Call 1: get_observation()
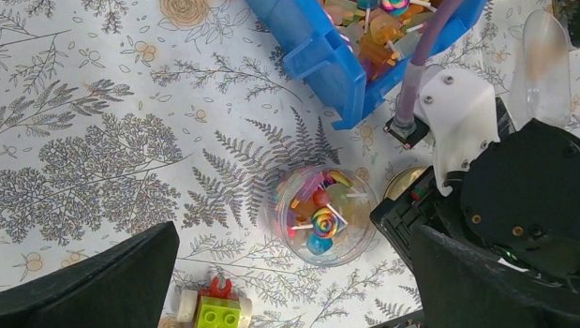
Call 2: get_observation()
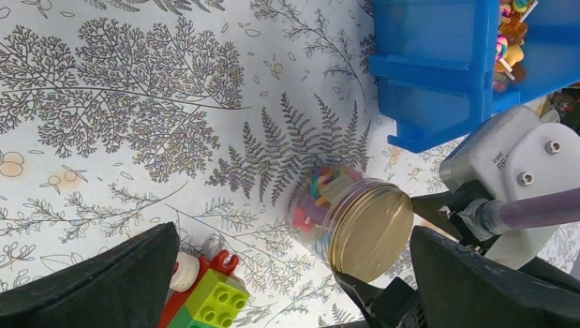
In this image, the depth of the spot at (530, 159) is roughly 153 millimeters.
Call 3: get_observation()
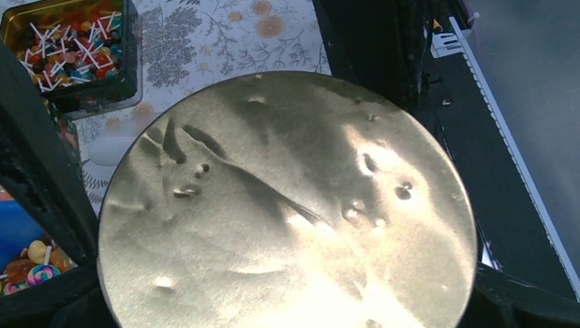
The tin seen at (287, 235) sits 84 millimeters from the camera.
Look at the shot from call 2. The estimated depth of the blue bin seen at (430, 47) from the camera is 286 millimeters.
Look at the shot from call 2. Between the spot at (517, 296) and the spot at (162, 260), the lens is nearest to the spot at (517, 296).
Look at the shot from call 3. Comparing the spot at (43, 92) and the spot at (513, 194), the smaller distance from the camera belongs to the spot at (513, 194).
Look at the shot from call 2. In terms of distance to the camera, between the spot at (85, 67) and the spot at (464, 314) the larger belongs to the spot at (85, 67).
